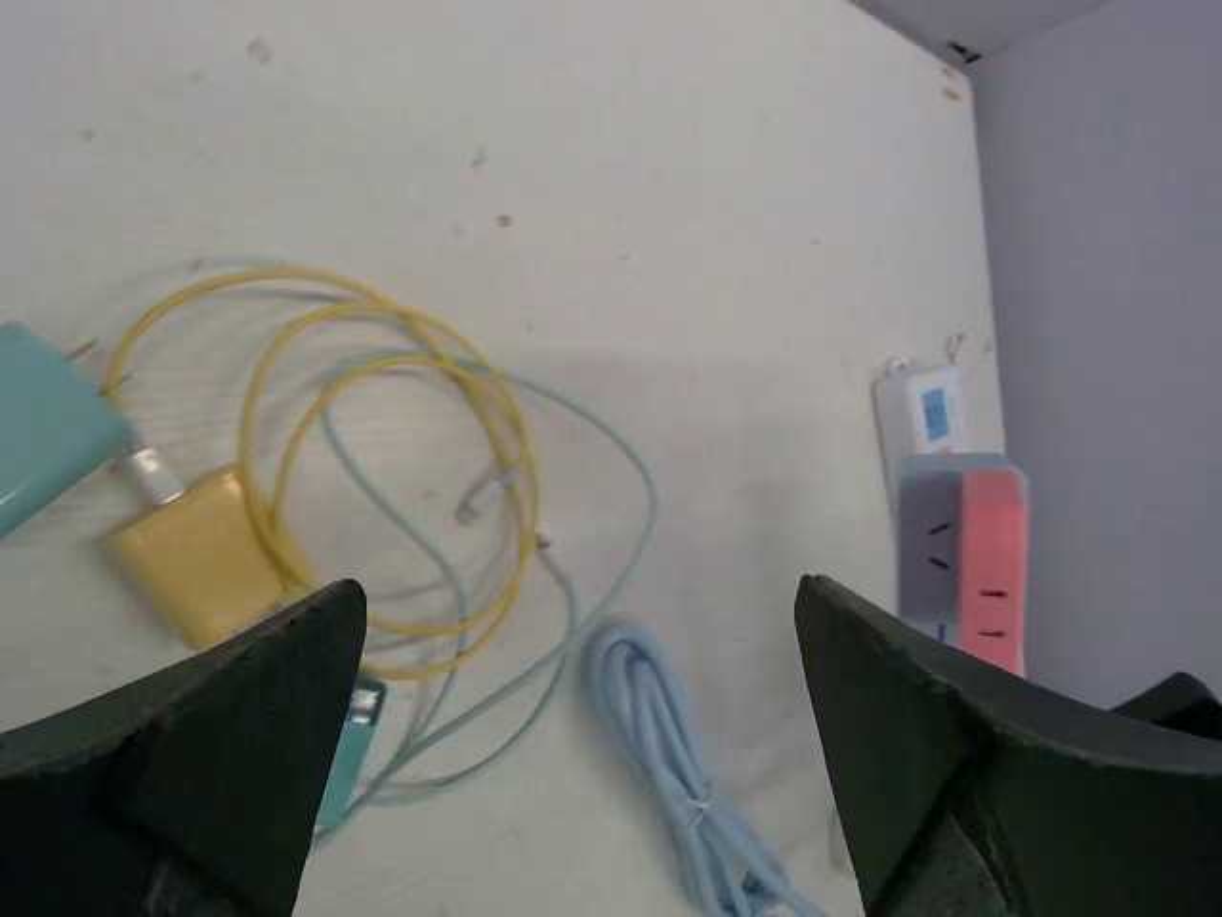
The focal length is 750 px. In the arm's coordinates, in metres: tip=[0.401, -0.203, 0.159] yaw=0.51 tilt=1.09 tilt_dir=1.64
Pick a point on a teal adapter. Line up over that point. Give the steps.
Teal adapter: pixel (62, 428)
Going straight down, the gripper lands at: (317, 560)
Offset right in the picture ≈ -0.078 m
Offset up in the picture ≈ 0.037 m
Picture right, in the arm's axes = (cos(yaw), sin(yaw)) = (cos(0.51), sin(0.51)) = (0.873, 0.488)
Picture up, in the arm's axes = (-sin(yaw), cos(yaw)) = (-0.488, 0.873)
Move = offset right × picture right + offset up × picture up = -0.078 × (0.873, 0.488) + 0.037 × (-0.488, 0.873) = (-0.086, -0.006) m
Goal = tip + move = (0.401, -0.203) + (-0.086, -0.006) = (0.315, -0.209) m
Distance to move = √((-0.086)² + (-0.006)²) = 0.086 m
Lined up before the move (within 0.02 m)? 0.086 ≥ 0.02, so no
